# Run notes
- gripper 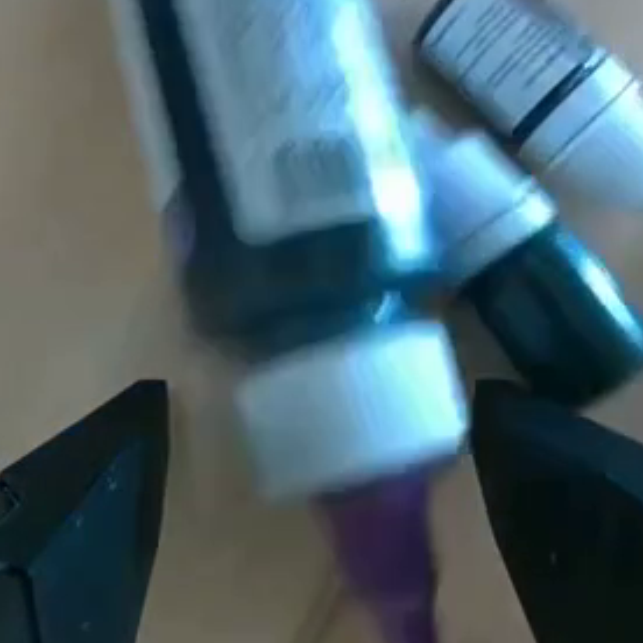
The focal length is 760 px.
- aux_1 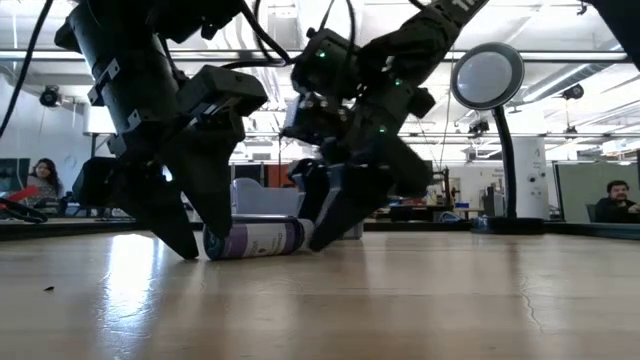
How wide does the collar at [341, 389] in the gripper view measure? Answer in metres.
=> 0.015 m
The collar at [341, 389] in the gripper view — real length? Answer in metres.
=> 0.024 m
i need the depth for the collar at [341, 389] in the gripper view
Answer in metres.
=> 0.082 m
